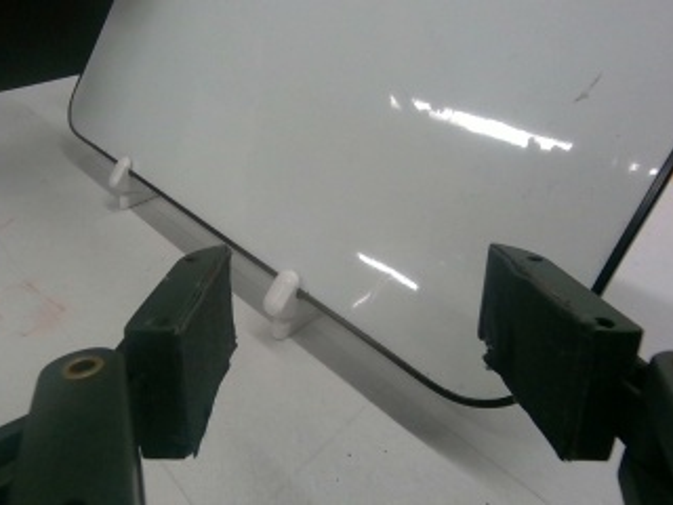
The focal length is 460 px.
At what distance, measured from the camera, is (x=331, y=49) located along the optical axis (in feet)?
0.748

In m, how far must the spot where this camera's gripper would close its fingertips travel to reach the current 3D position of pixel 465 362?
0.083

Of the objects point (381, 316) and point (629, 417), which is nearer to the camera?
point (629, 417)

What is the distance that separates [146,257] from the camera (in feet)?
0.904

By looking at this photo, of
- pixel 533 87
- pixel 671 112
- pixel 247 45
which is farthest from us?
pixel 247 45

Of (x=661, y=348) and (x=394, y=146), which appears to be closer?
(x=394, y=146)

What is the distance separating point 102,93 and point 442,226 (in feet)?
0.959

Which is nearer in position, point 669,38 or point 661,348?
point 669,38

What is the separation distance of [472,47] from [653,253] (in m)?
0.193

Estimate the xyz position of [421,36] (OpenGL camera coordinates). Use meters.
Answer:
(0.038, 0.096, -0.204)

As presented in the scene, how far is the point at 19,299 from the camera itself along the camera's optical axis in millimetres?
243

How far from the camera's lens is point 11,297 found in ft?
0.803

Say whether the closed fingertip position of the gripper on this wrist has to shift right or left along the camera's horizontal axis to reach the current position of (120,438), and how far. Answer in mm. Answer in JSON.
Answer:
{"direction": "left", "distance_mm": 29}

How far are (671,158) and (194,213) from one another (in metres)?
0.220

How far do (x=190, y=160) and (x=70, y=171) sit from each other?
154 millimetres

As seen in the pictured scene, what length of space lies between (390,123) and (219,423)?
15.0 centimetres

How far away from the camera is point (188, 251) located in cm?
28.2

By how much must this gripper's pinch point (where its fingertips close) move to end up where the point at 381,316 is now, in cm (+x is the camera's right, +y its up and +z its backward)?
(1.5, -2.0, -8.0)

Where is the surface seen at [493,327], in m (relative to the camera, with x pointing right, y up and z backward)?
(0.034, -0.016, -0.100)

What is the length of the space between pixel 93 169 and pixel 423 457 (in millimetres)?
327

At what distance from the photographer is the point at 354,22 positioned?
0.736ft

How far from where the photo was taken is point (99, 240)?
0.287 metres

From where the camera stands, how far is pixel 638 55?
6.35 inches

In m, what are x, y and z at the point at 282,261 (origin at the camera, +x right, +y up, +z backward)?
(-0.026, -0.005, -0.222)

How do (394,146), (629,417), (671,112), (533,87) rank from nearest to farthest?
(629,417) < (671,112) < (533,87) < (394,146)

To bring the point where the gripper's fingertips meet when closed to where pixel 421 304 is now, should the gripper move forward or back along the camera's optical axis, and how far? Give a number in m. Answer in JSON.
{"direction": "forward", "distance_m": 0.072}

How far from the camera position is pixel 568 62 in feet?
0.564
